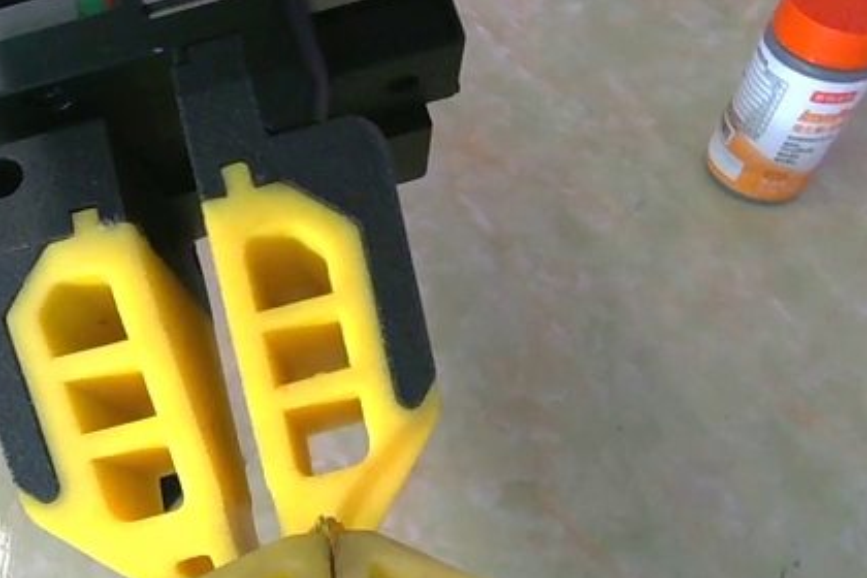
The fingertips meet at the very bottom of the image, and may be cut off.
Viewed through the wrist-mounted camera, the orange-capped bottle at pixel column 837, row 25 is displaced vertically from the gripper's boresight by 2 cm up.
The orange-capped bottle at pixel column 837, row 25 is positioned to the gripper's right.
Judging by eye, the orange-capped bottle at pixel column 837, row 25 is 35 cm from the camera.
